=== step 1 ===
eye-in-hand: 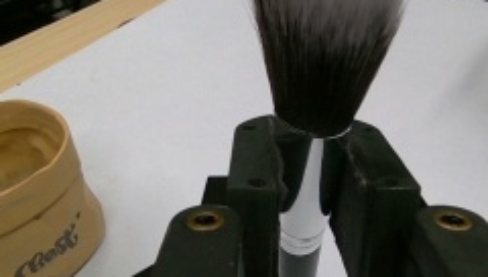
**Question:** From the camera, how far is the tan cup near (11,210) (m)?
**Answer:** 0.191 m

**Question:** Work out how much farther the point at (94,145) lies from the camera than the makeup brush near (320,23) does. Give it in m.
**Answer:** 0.242 m

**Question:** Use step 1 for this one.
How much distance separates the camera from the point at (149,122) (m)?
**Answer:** 0.334 m

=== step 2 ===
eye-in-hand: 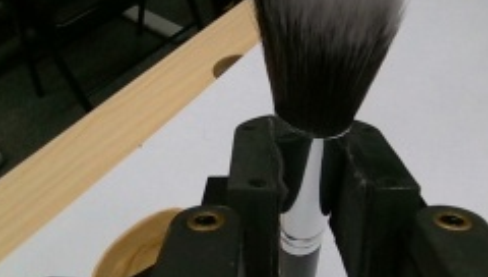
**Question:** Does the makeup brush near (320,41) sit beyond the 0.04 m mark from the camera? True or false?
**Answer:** True

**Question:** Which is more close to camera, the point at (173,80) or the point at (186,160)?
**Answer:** The point at (186,160)

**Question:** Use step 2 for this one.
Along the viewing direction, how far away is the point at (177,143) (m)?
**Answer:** 0.400 m

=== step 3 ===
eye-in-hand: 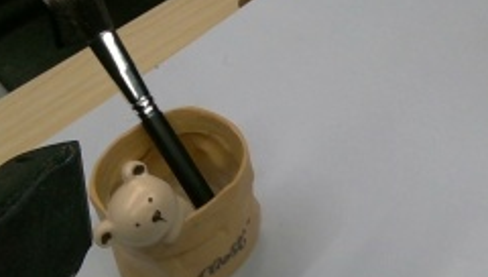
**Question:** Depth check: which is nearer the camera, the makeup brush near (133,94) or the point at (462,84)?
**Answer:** The makeup brush near (133,94)

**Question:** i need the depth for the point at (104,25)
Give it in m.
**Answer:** 0.216 m

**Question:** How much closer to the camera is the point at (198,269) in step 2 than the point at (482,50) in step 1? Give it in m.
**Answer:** 0.344 m

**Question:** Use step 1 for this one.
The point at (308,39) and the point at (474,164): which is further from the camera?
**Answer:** The point at (474,164)

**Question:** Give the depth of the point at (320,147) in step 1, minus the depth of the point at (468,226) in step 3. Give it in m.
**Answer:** -0.160 m

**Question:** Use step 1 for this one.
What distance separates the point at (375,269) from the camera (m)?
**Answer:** 0.083 m

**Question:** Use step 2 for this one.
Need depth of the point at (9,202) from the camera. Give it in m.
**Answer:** 0.407 m

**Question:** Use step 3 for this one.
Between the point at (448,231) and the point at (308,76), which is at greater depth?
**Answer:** The point at (308,76)

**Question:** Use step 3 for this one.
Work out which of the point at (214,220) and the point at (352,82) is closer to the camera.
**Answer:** The point at (214,220)

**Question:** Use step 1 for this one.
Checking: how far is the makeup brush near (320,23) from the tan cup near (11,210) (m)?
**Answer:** 0.167 m

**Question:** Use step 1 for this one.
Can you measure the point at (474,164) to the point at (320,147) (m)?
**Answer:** 0.252 m

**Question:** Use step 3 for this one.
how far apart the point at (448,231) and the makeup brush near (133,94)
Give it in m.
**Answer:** 0.193 m

